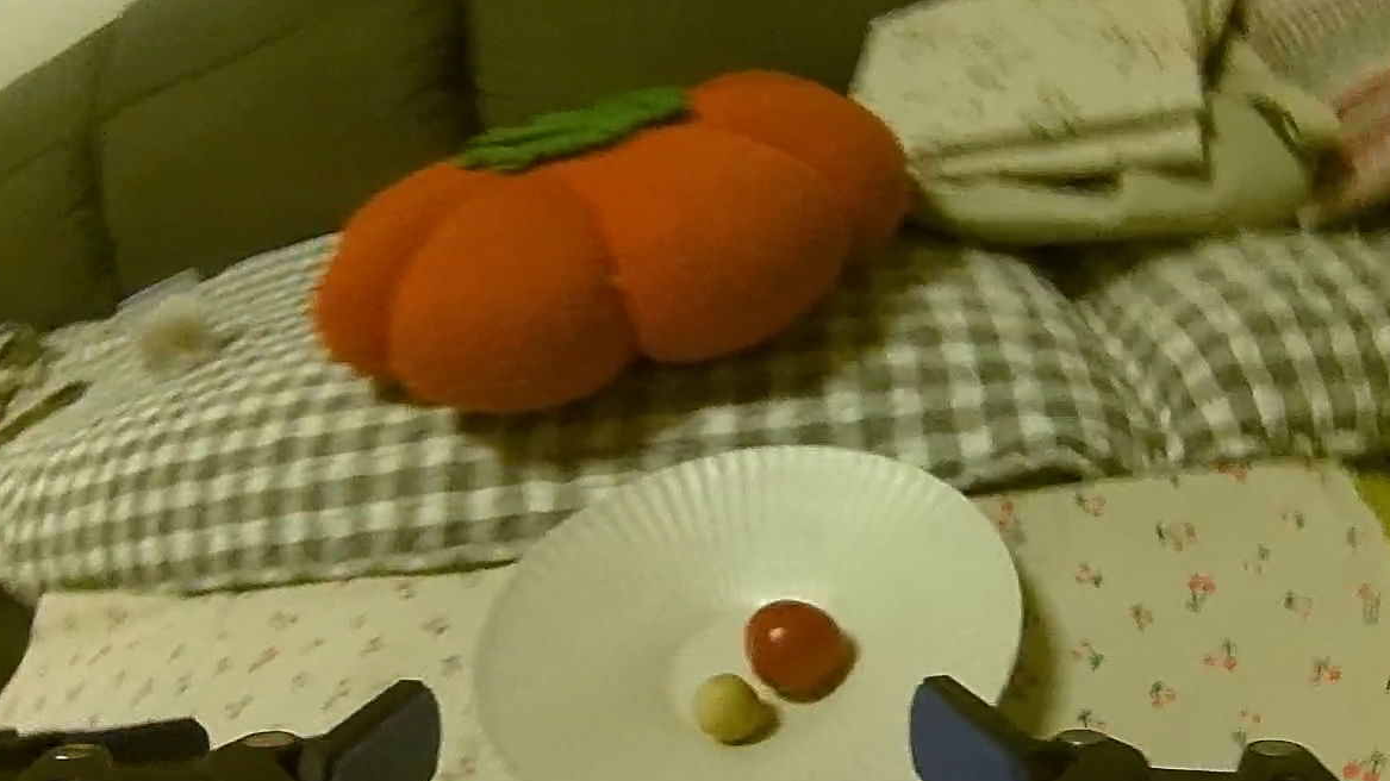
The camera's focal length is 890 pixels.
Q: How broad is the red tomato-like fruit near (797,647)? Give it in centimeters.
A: 4.4 cm
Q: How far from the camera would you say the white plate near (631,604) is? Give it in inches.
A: 15.5 in
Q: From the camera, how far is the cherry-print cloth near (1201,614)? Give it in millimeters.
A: 318 mm
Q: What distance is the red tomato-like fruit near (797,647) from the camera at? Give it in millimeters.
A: 338 mm
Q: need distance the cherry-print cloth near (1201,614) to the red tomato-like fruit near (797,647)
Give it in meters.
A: 0.171 m
